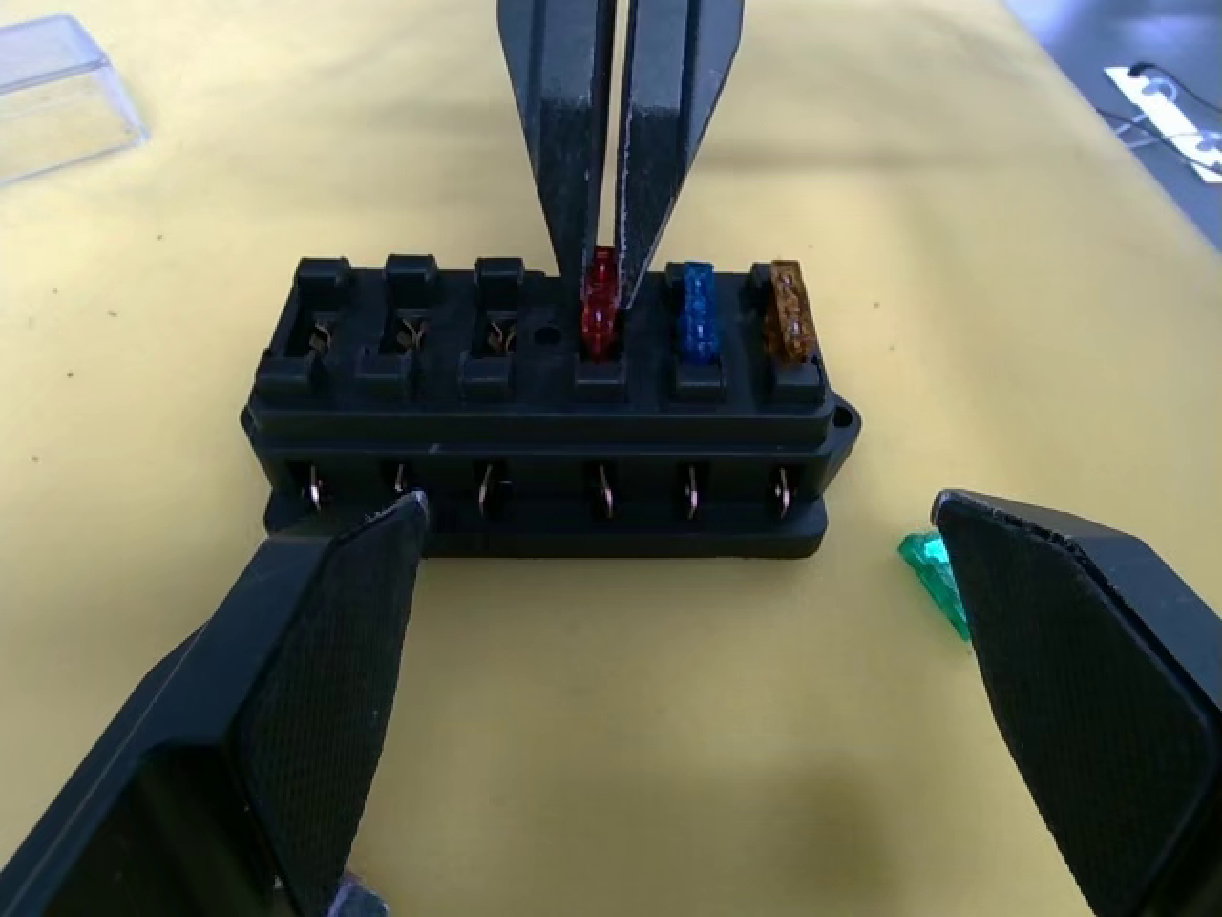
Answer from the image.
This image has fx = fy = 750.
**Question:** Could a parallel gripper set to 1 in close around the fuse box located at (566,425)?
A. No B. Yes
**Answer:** A. No

